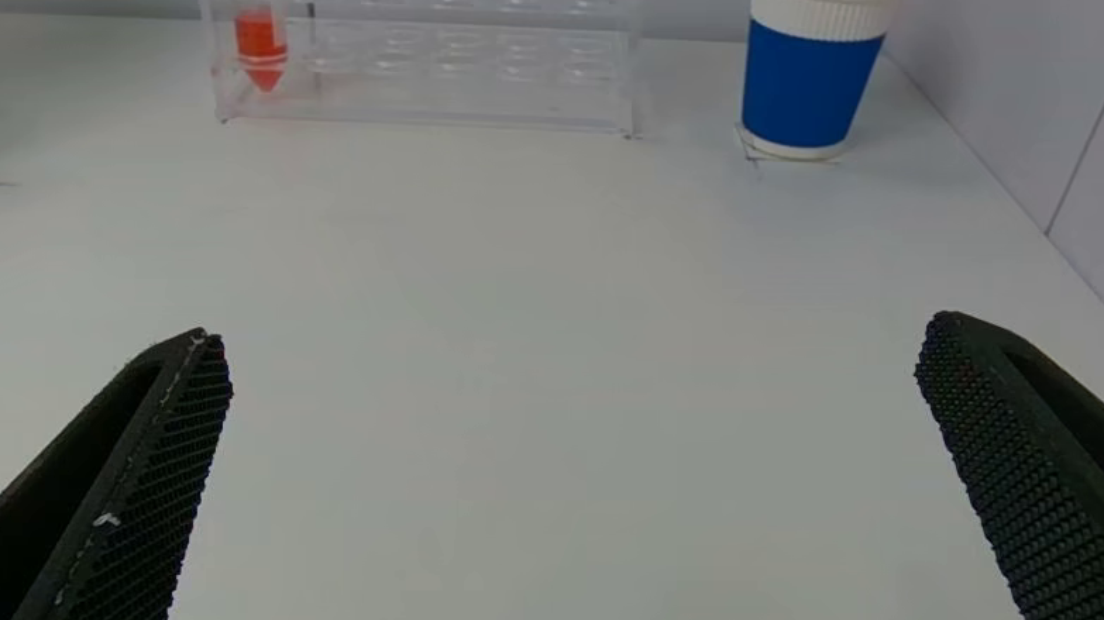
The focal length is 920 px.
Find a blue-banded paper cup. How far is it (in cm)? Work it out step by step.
Pixel: (818, 28)
Edges: (748, 51), (874, 61)
Span in the image = √((874 - 748)² + (61 - 51)²) = 126 px
Physical span ≈ 6.4 cm
Depth = focal length · physical span / span in the image = 920 · 6.4 / 126 = 46.7 cm
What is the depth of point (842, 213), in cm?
45.6
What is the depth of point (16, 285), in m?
0.38
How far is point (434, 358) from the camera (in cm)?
35.3
